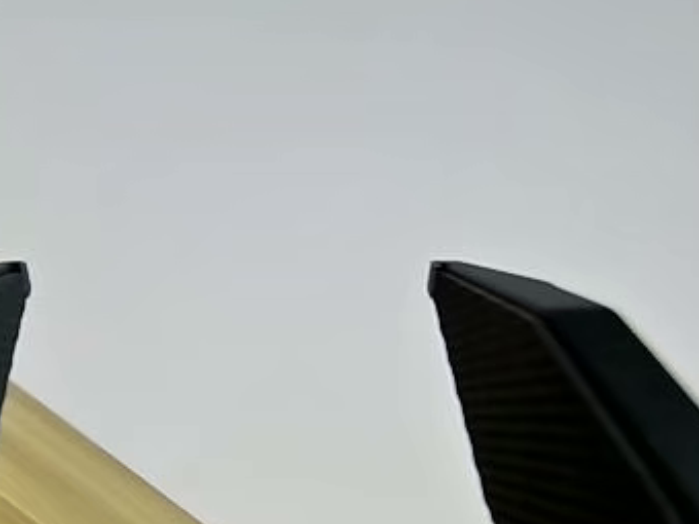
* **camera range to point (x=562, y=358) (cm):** 7
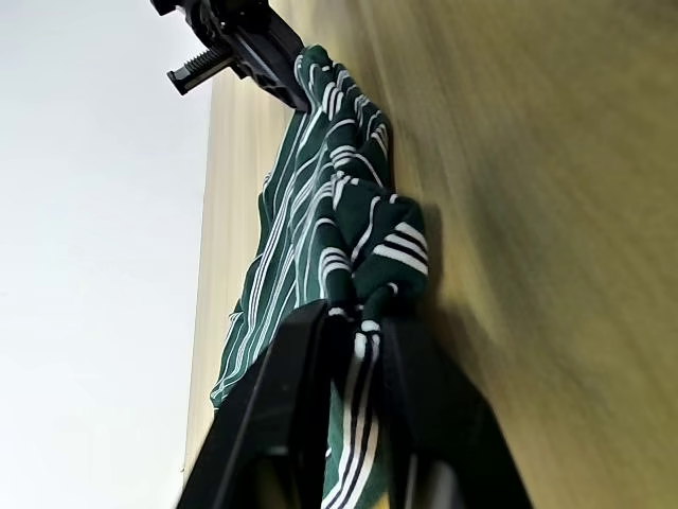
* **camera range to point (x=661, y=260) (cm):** 6
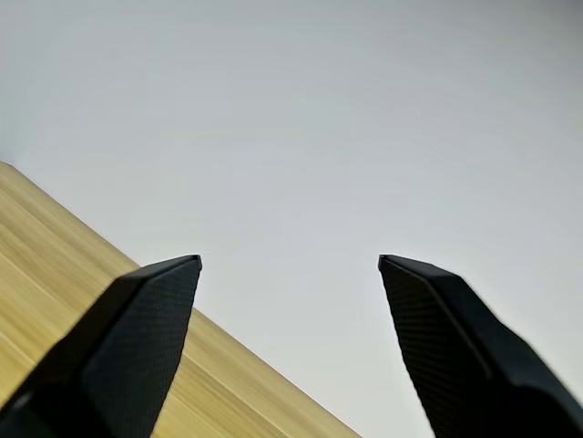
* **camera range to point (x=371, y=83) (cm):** 65
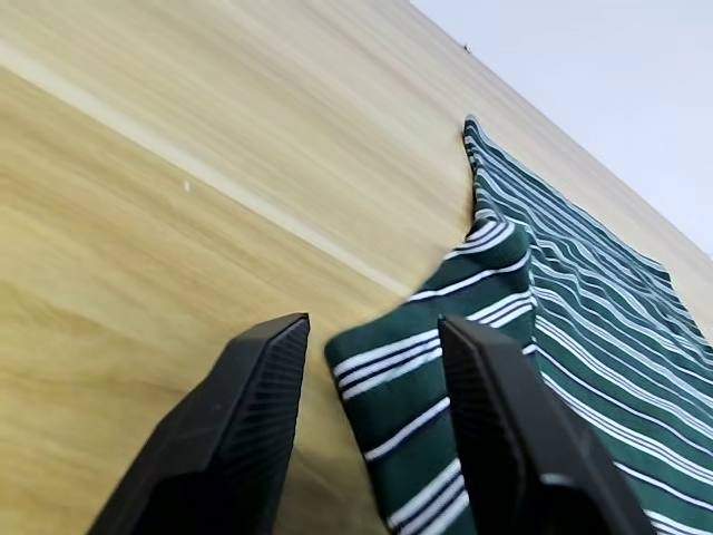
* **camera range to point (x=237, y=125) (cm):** 15
